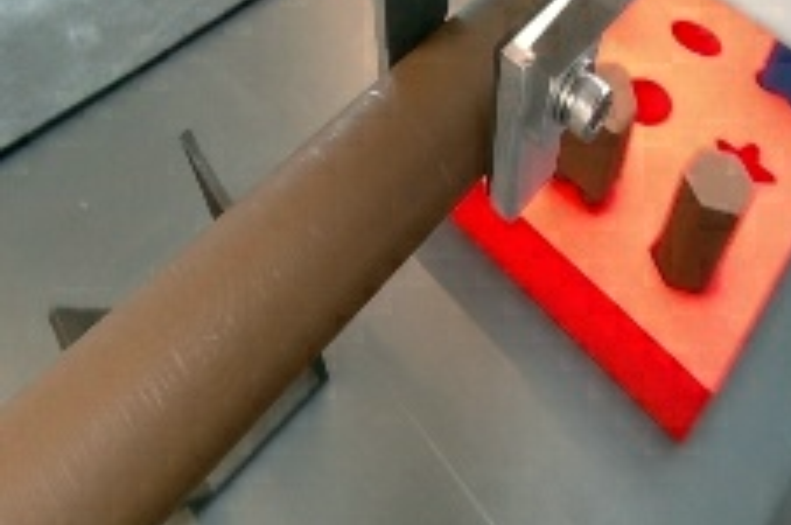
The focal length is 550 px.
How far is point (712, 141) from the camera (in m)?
0.342
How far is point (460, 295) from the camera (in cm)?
35.3
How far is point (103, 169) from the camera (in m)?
0.415
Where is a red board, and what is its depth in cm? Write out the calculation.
Pixel: (593, 274)
Endpoints: (567, 327), (766, 92)
Size in the image = sqrt((766 - 567)^2 + (327 - 92)^2) = 308 px
True size: about 18.2 cm
Depth = focal length * true size / size in the image = 550 * 18.2 / 308 = 32.5 cm
